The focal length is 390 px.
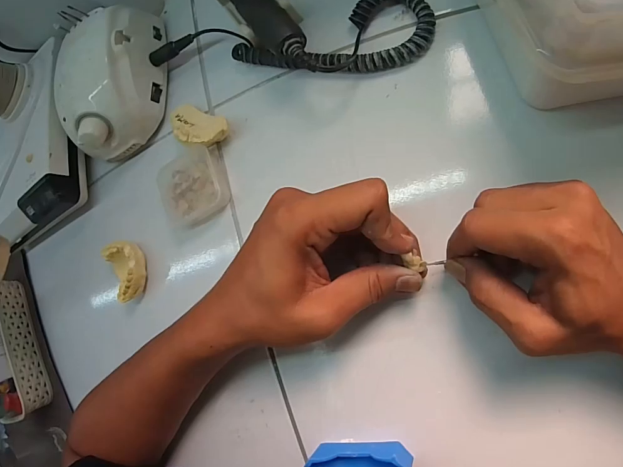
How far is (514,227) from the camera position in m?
0.165

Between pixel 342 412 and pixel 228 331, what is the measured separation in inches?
4.42

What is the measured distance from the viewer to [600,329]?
0.150 m

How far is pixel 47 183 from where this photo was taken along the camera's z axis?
0.313 m

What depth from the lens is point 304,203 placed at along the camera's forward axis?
200 mm

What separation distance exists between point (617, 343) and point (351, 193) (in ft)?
0.553

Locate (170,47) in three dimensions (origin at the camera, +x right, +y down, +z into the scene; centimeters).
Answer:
(-12.8, -16.9, 30.3)

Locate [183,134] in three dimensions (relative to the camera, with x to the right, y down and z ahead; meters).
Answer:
(-0.107, -0.084, 0.304)

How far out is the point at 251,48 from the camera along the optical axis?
0.293m

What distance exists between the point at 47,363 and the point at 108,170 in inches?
11.28

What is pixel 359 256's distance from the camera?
0.249m

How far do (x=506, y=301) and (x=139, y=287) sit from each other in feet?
0.967

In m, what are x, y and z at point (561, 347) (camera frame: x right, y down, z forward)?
(0.130, 0.057, 0.163)

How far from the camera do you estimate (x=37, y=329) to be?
16.38 inches

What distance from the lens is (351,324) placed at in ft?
0.867

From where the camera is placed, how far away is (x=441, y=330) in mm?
244
